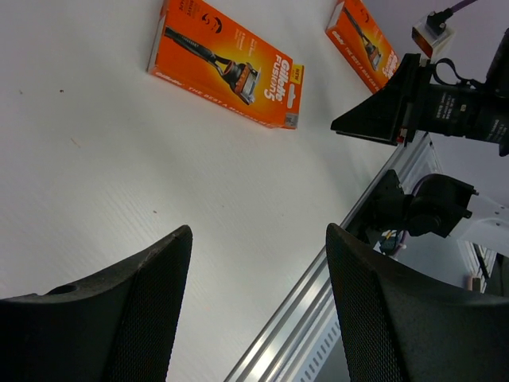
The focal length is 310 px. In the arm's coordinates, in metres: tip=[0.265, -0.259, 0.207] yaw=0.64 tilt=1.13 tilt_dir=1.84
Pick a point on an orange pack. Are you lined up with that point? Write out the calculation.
Orange pack: pixel (203, 52)
Going straight down, the gripper lands at: (134, 230)
Offset right in the picture ~ 0.057 m
Offset up in the picture ~ 0.196 m
Picture right, in the arm's axes = (cos(yaw), sin(yaw)) = (cos(0.64), sin(0.64)) = (0.802, 0.597)
Picture up, in the arm's axes = (-sin(yaw), cos(yaw)) = (-0.597, 0.802)
Move = offset right * picture right + offset up * picture up = 0.057 * (0.802, 0.597) + 0.196 * (-0.597, 0.802) = (-0.071, 0.191) m
New position = tip + move = (0.265, -0.259) + (-0.071, 0.191) = (0.194, -0.068) m
Length of the move = sqrt((-0.071)**2 + 0.191**2) = 0.204 m
Lined up (within 0.02 m)? 0.204 >= 0.02, so no
